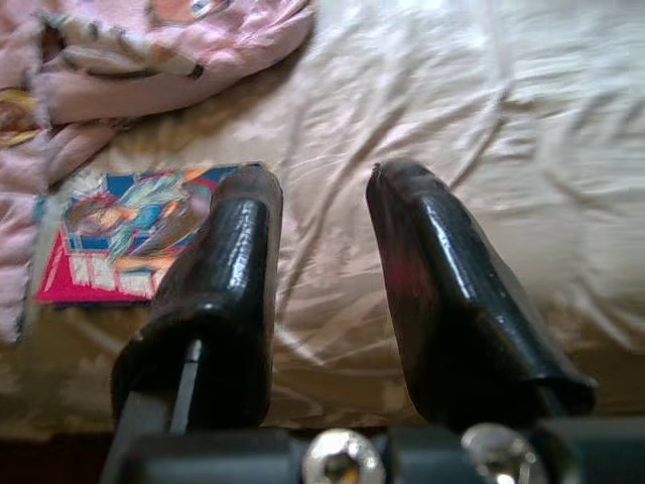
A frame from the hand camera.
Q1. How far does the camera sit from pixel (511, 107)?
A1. Somewhere near 479 millimeters.

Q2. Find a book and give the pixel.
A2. (122, 237)

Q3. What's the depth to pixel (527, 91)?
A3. The depth is 492 millimeters.

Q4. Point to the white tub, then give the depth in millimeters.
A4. I'd need a view that shows the white tub, and this one doesn't.

